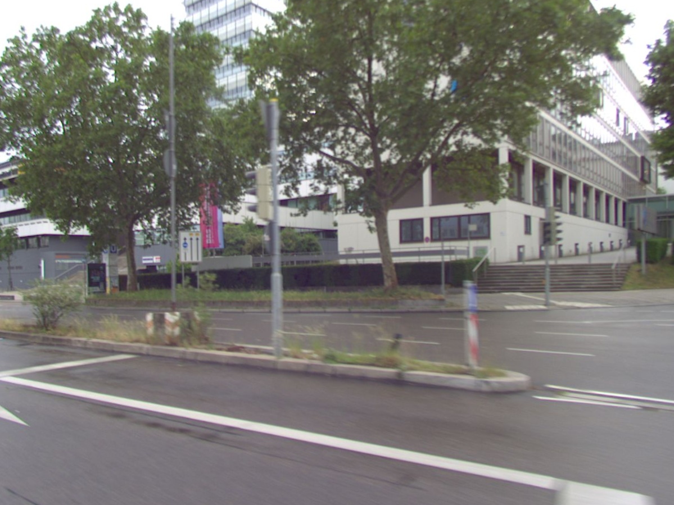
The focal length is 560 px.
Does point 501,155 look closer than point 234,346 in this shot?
No

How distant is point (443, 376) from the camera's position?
8.34 meters

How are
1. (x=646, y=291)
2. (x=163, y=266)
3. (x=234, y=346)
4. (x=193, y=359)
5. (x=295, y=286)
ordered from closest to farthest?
(x=193, y=359), (x=234, y=346), (x=646, y=291), (x=295, y=286), (x=163, y=266)

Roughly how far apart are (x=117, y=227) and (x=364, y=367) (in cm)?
2873

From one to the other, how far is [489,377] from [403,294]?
16.9m

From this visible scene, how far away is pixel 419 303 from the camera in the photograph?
935 inches

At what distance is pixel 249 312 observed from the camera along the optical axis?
25.8 meters

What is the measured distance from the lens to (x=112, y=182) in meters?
28.2

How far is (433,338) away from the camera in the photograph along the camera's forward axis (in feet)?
48.8

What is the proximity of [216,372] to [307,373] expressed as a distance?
183 cm

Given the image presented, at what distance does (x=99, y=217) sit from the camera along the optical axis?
1360 inches

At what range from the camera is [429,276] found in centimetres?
2930

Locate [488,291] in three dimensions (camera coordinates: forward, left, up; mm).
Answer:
(29055, -7367, -1891)

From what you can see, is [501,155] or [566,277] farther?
[501,155]

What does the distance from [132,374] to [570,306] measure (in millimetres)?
18469

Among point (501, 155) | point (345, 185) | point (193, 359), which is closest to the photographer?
point (193, 359)

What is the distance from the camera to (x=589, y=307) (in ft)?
77.6

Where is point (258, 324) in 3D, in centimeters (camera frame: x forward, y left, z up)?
(2084, 297, -264)

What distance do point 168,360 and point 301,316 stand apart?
13.9 metres

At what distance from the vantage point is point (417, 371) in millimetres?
8465

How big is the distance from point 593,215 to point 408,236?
86.6 feet

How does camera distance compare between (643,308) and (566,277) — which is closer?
(643,308)

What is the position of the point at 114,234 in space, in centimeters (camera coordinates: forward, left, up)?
(3506, 1450, 117)
